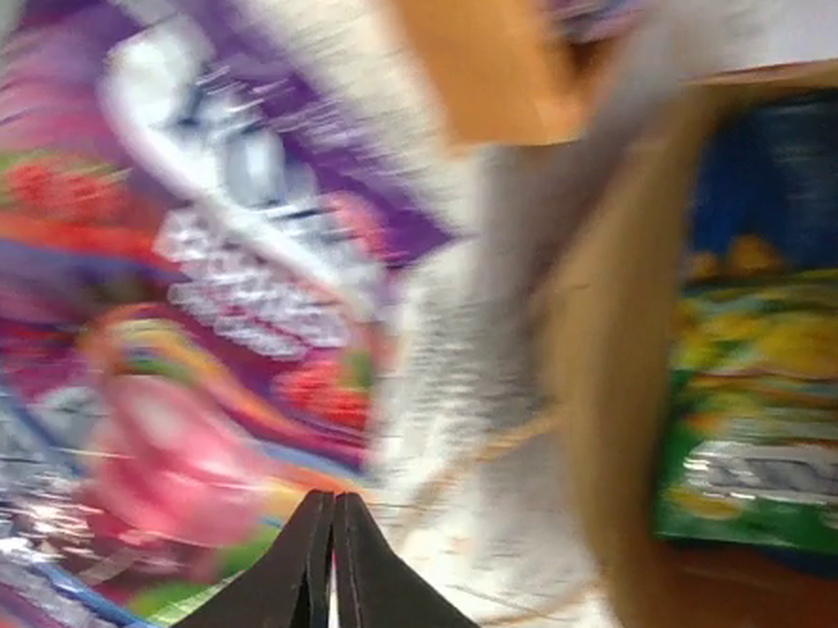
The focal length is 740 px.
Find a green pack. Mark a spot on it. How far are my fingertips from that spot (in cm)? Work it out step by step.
Where the fingertips would meet: pixel (329, 506), depth: about 14.9 cm
Green pack: pixel (789, 446), depth: about 44.5 cm
Ahead = object depth - fingertip depth = 44.5 - 14.9 = 29.6 cm
Right of the fingertips: about 27.4 cm
Down from the fingertips: about 0.1 cm
Straight-line distance = sqrt(ahead^2 + right^2 + down^2) = sqrt(29.6^2 + 27.4^2 + 0.1^2) = 40.3 cm
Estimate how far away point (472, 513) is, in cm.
33.7
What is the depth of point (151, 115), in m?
0.157
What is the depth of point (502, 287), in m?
0.312
